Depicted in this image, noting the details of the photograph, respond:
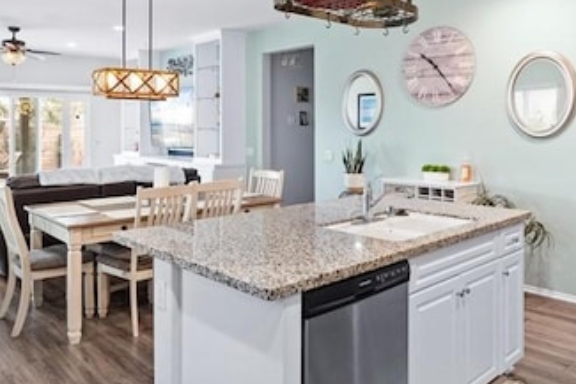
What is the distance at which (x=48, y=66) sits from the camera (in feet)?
29.6

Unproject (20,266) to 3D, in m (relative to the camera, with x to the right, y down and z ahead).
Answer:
(-1.80, 0.48, 3.63)

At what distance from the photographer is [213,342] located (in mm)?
1982

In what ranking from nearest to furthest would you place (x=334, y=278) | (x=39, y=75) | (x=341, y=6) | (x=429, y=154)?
(x=334, y=278)
(x=341, y=6)
(x=429, y=154)
(x=39, y=75)

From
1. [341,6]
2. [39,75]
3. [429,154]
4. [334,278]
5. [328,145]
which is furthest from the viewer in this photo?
[39,75]

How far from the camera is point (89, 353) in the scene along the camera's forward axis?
10.9 feet

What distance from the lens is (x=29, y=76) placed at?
882 centimetres

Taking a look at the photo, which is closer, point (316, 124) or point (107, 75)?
point (107, 75)

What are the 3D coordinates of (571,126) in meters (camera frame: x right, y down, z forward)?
(2.16, -0.52, 4.05)

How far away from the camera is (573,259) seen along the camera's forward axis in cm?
419

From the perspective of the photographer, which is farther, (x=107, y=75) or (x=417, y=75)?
(x=417, y=75)

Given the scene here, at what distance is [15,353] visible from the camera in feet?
10.9

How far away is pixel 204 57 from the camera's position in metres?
7.15

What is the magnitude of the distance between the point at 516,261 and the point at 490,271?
0.35 m

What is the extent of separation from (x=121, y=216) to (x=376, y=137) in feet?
9.15

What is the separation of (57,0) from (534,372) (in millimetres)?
5096

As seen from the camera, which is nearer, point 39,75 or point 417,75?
point 417,75

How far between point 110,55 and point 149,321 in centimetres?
690

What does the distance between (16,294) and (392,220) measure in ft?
10.9

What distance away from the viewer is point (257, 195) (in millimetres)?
4832

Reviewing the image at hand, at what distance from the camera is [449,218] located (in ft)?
9.28

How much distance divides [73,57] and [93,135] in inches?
56.9

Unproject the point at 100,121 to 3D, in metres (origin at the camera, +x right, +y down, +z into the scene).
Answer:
(-3.47, -1.34, 9.67)
